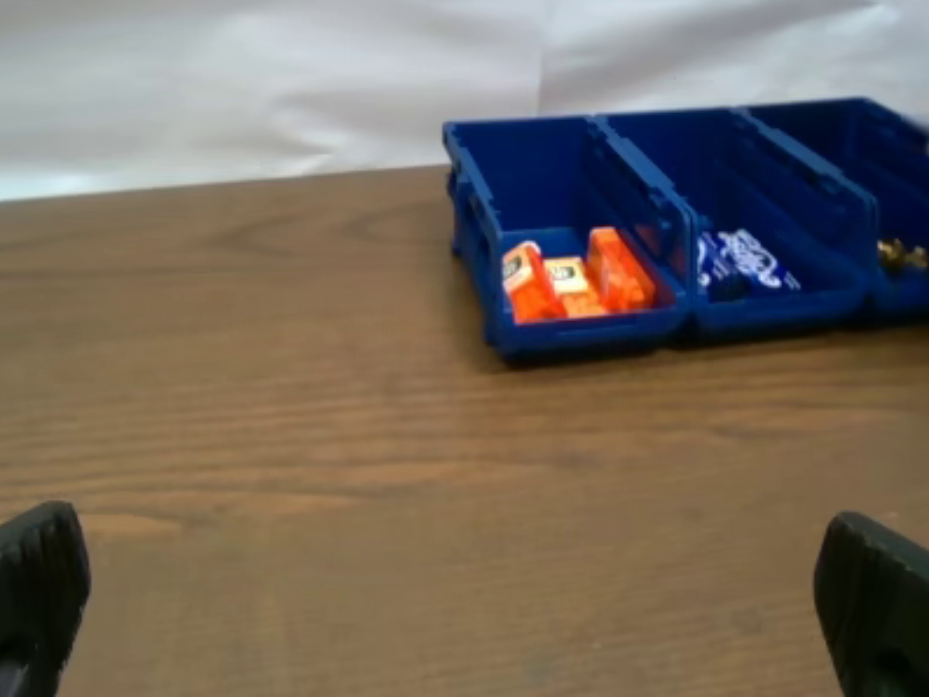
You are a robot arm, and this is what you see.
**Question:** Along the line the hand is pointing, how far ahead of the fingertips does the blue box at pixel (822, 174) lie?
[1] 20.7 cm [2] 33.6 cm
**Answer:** 2

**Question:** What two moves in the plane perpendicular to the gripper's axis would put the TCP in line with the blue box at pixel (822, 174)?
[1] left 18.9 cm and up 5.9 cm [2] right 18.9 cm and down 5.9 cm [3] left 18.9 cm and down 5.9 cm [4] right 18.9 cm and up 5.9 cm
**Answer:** 2

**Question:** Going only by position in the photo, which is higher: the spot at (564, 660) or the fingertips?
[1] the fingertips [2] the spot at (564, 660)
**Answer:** 1

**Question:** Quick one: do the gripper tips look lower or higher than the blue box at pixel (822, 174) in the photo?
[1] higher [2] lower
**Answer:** 2

